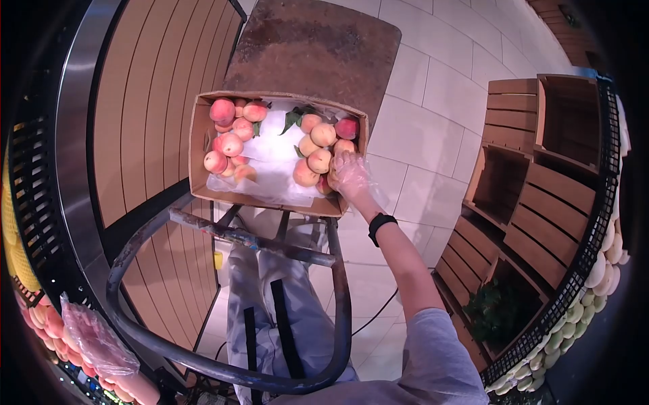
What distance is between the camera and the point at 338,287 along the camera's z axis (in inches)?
16.02

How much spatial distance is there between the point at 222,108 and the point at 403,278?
600 millimetres

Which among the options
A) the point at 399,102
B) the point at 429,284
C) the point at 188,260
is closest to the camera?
the point at 429,284

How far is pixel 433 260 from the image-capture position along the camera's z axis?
1.23 m

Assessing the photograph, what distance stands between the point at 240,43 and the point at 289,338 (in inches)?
36.39

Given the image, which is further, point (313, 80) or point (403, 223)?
point (403, 223)

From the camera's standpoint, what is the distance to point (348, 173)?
492 mm

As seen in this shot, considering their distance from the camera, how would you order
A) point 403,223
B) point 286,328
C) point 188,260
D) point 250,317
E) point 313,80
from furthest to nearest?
point 403,223 > point 188,260 > point 313,80 > point 250,317 > point 286,328

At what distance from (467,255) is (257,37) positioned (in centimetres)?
143.9

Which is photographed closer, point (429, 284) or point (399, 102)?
point (429, 284)

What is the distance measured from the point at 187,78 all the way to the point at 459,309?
5.398ft

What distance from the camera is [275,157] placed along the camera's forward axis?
24.50 inches

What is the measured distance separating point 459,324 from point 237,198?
4.346 ft

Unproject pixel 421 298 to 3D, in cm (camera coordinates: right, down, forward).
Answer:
(14.9, 14.0, 25.5)

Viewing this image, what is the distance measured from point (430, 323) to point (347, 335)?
6.48 inches

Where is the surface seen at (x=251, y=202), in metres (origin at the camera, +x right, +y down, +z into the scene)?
(-0.191, -0.003, 0.570)

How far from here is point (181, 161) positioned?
1.866ft

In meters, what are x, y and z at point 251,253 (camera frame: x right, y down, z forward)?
(-0.325, 0.239, 0.939)

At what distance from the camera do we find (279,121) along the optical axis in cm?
59.3

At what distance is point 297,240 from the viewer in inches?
26.98

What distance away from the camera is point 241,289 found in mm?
585

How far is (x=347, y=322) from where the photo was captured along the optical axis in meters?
0.34

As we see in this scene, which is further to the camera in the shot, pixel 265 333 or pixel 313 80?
pixel 313 80
